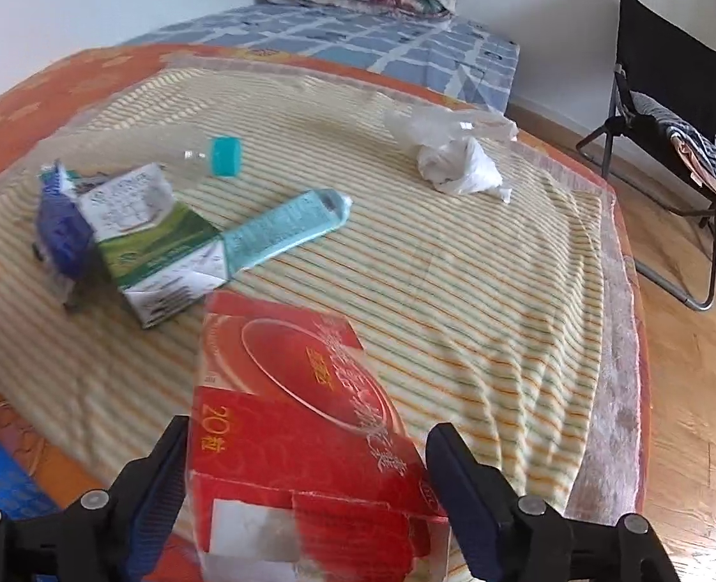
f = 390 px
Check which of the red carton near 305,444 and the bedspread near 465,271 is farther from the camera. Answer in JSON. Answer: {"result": "bedspread"}
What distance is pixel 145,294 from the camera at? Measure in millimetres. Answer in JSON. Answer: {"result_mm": 187}
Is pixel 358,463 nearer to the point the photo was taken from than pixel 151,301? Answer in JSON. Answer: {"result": true}
